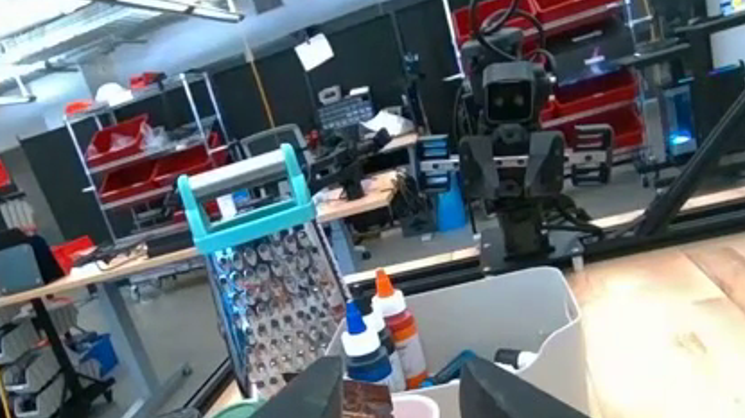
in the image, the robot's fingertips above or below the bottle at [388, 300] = below
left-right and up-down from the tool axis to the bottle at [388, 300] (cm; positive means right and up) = (2.1, -12.7)
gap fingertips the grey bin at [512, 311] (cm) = 43.6
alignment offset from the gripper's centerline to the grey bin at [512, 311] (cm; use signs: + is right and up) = (13.4, -14.4)
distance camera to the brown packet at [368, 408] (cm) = 29.6
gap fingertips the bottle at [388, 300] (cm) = 39.5
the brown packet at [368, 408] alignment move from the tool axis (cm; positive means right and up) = (-0.2, -10.4)
